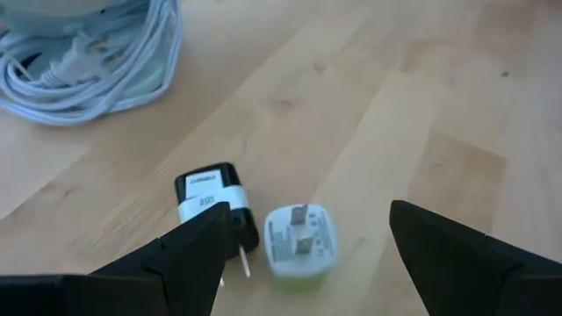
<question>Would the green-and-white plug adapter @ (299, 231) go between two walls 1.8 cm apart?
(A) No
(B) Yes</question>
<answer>A</answer>
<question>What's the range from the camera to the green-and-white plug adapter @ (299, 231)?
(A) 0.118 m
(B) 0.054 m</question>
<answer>A</answer>
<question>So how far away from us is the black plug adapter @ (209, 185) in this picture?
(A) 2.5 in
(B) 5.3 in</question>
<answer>B</answer>
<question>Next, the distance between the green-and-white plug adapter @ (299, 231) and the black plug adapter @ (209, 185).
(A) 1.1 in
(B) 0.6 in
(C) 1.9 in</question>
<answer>C</answer>
